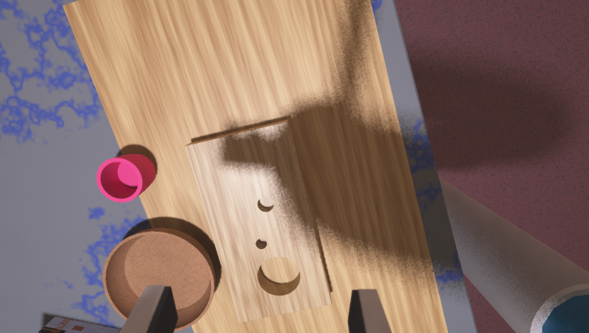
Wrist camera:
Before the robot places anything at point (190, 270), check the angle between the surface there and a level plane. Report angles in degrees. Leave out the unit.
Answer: 0
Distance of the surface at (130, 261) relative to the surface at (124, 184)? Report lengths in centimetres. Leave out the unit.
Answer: 7
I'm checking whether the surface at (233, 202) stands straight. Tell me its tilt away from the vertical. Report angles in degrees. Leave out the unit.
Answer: 90
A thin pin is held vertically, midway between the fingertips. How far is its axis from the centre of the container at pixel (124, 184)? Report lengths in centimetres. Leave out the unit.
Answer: 13
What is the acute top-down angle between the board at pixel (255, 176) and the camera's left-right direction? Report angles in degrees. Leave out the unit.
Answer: 77
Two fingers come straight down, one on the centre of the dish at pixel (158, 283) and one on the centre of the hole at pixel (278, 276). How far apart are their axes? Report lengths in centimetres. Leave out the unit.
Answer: 10
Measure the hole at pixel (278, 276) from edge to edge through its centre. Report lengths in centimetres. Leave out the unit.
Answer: 4
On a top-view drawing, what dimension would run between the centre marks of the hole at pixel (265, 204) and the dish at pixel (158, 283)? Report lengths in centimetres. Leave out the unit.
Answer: 11
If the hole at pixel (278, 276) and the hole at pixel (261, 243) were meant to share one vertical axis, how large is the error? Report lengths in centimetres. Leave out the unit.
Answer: 3
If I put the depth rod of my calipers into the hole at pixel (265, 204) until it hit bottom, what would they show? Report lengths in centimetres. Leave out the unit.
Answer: 1
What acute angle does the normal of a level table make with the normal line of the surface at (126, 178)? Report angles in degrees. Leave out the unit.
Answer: 0
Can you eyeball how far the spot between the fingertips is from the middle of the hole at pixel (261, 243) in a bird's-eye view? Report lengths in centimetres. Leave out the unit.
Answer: 6
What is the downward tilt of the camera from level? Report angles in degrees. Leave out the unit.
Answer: 78
